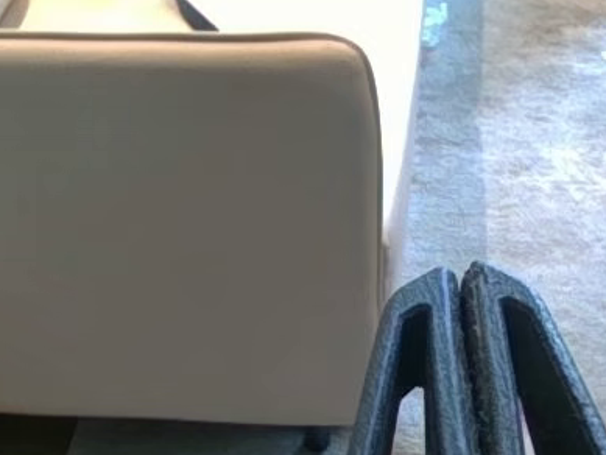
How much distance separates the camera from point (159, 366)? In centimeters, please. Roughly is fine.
around 115 centimeters
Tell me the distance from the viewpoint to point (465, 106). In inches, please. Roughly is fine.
around 73 inches
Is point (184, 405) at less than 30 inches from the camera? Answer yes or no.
no
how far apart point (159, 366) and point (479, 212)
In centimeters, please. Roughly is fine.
around 70 centimeters
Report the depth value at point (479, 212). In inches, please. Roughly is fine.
around 65 inches
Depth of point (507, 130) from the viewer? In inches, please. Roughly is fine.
around 71 inches
